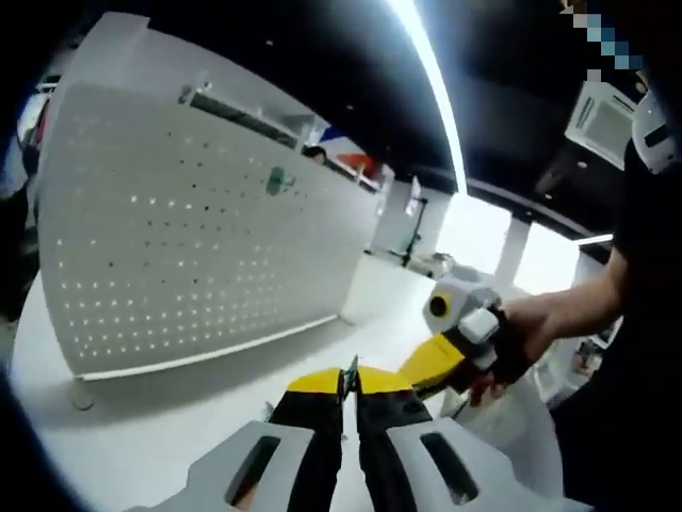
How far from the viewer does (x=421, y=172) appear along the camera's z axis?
4756 millimetres

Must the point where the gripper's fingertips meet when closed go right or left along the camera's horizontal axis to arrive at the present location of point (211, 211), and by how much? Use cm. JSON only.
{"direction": "left", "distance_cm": 17.2}

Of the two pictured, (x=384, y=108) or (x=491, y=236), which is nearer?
(x=384, y=108)

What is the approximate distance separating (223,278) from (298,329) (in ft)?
0.885

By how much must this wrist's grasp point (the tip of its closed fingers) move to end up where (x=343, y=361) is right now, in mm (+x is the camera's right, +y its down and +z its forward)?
(0, 169, 342)

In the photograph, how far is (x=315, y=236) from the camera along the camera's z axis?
45.6 centimetres

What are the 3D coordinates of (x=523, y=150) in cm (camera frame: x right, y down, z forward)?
(262.2, -161.2, 224.3)

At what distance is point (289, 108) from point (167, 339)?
346.7 cm

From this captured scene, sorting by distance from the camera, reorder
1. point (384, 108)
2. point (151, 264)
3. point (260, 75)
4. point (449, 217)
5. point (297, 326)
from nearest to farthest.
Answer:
1. point (151, 264)
2. point (297, 326)
3. point (260, 75)
4. point (384, 108)
5. point (449, 217)

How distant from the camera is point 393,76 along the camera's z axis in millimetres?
2025

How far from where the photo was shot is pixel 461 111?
7.089 ft

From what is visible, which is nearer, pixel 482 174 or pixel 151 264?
pixel 151 264

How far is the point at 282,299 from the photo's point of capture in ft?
1.449

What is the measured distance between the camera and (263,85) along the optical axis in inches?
87.02

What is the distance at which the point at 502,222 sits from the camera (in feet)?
14.169

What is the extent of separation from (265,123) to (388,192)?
3.701m

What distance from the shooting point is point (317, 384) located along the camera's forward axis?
0.089 meters

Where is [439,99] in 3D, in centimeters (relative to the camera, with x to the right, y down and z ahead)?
(100.9, -171.7, 180.9)

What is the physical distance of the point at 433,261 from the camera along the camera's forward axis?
355.8cm

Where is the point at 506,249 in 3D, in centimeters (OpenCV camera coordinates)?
(373.5, -27.7, 426.3)

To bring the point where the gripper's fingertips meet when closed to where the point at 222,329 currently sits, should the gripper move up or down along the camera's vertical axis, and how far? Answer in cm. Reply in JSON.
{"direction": "down", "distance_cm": 6.5}

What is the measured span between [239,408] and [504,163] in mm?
4321

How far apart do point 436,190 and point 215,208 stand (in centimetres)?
573.5

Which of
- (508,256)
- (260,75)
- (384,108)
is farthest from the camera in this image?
(508,256)

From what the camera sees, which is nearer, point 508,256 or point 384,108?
point 384,108

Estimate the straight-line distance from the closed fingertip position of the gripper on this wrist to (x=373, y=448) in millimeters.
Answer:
77

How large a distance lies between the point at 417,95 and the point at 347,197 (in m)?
2.859
